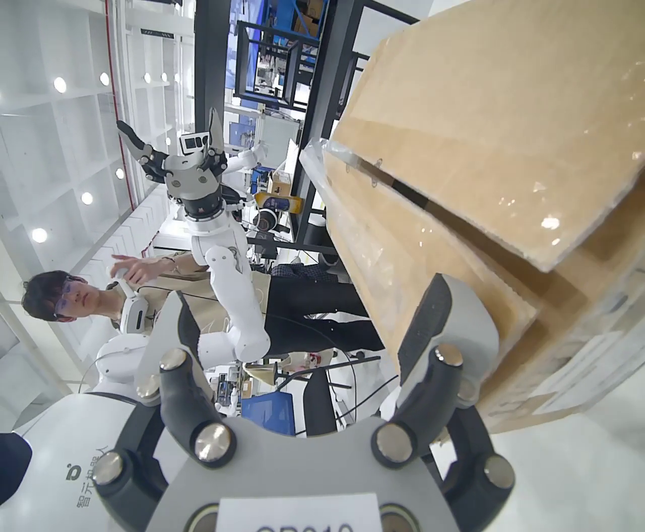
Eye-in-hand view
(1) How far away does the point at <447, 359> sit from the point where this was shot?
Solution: approximately 6.8 cm
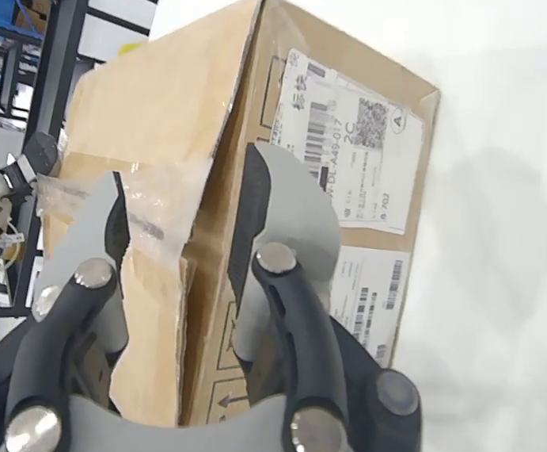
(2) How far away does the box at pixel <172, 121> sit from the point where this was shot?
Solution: approximately 20.4 cm
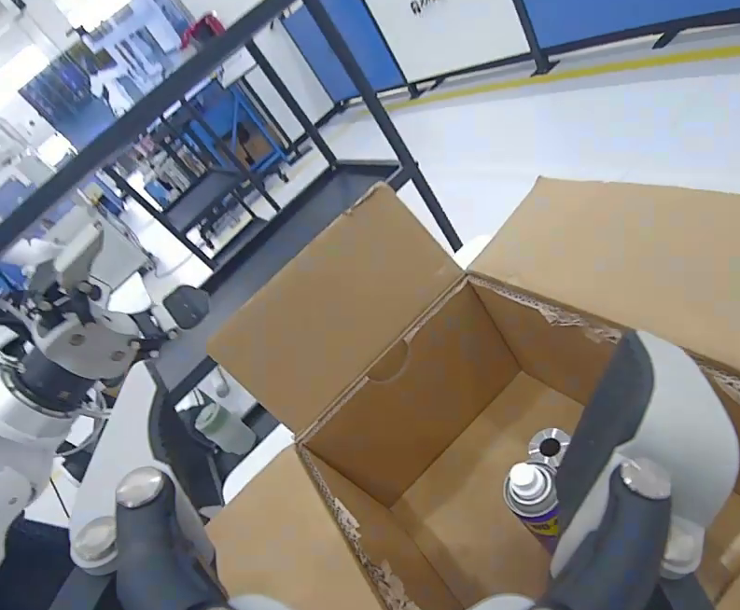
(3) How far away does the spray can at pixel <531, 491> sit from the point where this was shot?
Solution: approximately 30.8 cm
